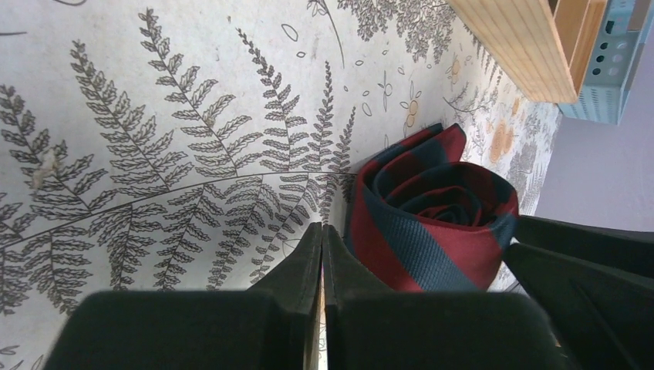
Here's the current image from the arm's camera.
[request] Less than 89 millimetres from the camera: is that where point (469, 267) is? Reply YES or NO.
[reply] NO
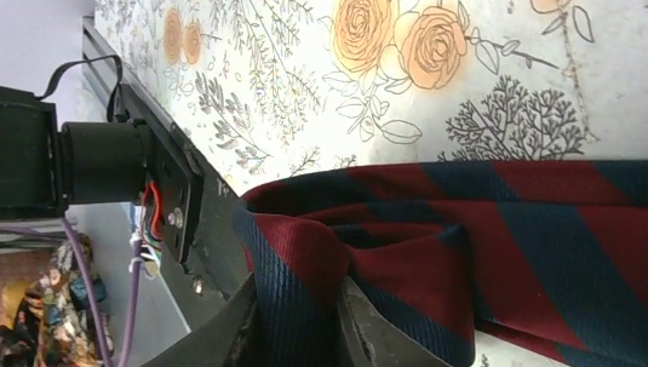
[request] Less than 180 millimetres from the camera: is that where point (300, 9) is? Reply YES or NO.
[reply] NO
